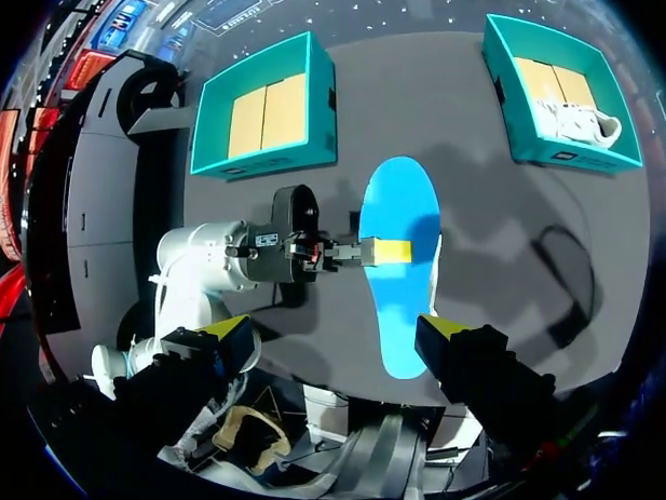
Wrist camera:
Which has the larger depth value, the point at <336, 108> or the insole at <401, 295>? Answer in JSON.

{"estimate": "point at <336, 108>"}

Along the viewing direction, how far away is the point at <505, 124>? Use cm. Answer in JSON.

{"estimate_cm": 32.9}

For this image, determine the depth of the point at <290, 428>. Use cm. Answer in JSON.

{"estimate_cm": 162.1}

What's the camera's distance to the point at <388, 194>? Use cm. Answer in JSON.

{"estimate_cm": 24.3}

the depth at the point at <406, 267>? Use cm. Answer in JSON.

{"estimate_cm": 22.7}

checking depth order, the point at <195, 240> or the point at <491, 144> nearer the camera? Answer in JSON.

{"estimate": "point at <195, 240>"}

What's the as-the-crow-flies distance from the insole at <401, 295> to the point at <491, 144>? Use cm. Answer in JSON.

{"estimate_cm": 39.1}

